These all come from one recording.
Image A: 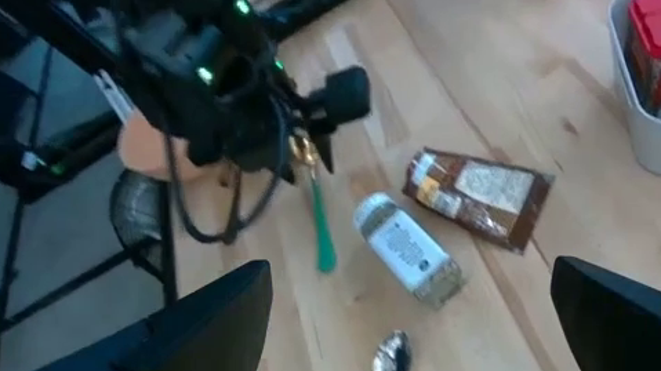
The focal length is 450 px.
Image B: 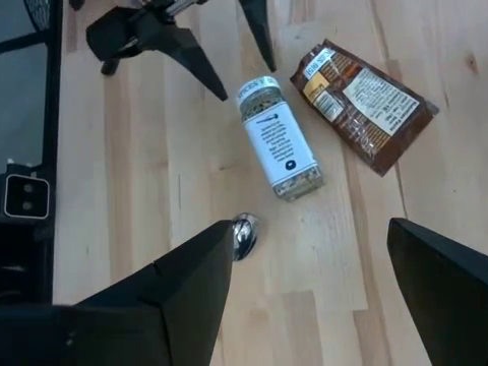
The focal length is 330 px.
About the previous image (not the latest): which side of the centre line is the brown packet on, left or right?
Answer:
right
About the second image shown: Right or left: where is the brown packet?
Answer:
right
